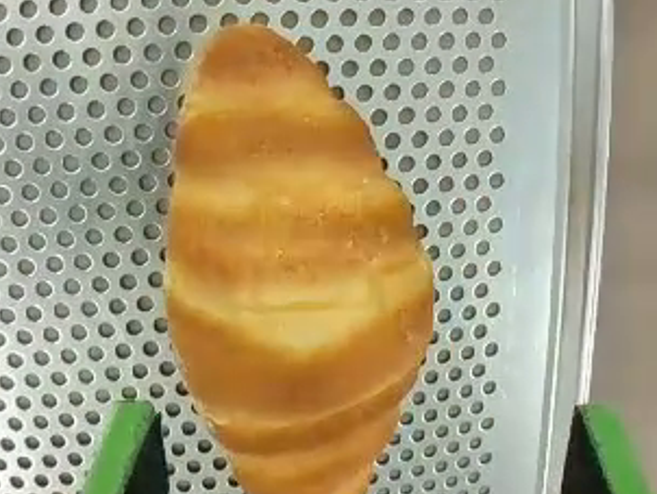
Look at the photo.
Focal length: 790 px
Not the pixel distance, the real one: how far is the surface at (516, 101) from the croissant at (301, 270) (cm)? A rough figure will do. Just the number.
Answer: 9
Estimate the camera's range to the croissant at (301, 270). (in cm) A rough figure will do. Just the number.
Answer: 18
Answer this for the image: the surface at (516, 101) closer to the camera than the surface at (477, 466)?
Answer: Yep
